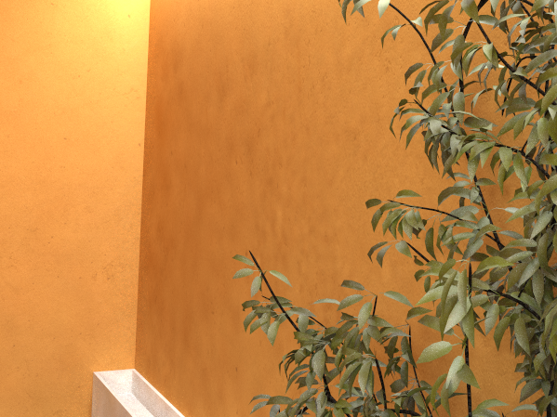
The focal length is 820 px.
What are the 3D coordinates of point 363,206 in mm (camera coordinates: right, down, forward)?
(281, -6, 2734)

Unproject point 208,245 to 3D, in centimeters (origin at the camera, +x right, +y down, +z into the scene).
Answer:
(-33, 18, 394)

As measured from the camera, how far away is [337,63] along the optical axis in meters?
2.90

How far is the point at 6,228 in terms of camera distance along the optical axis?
14.9ft

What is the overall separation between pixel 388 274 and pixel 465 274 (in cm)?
119

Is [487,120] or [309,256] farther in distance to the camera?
[309,256]

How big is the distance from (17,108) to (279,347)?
2.18 m

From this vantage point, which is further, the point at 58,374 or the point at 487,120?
the point at 58,374

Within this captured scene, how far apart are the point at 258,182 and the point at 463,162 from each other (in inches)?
52.0

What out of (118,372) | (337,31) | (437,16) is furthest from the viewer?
(118,372)

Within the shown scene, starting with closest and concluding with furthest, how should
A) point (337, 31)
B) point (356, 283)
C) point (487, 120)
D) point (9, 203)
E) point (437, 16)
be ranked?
point (356, 283)
point (437, 16)
point (487, 120)
point (337, 31)
point (9, 203)

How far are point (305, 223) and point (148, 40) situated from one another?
216 centimetres

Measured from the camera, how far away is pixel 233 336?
144 inches

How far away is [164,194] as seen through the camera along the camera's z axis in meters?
4.52

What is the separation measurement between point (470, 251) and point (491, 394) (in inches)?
20.1

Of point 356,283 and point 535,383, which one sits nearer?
point 535,383

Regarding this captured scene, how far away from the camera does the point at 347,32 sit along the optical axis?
284 centimetres

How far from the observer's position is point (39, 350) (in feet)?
15.4

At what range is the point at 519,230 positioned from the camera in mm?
2083

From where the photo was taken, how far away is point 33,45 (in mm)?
4501

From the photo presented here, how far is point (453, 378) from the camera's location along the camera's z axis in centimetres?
148

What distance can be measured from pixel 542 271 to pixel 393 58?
1.12 metres

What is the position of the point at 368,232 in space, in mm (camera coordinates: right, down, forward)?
(296, 79, 2702)
